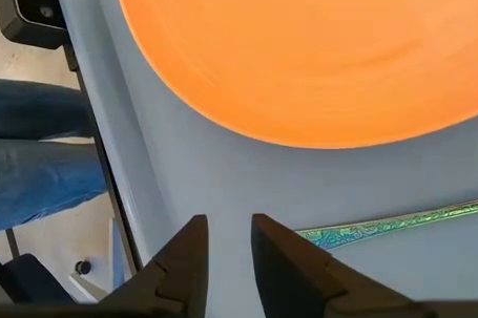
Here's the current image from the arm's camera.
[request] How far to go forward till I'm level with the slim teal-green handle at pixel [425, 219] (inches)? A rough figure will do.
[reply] 2 inches
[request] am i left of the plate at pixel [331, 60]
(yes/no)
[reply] Yes
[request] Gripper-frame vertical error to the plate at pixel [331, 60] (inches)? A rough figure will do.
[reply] 2 inches up
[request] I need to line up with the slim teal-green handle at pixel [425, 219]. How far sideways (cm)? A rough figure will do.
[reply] 10 centimeters right
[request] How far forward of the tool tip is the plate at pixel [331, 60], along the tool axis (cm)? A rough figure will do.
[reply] 9 centimeters
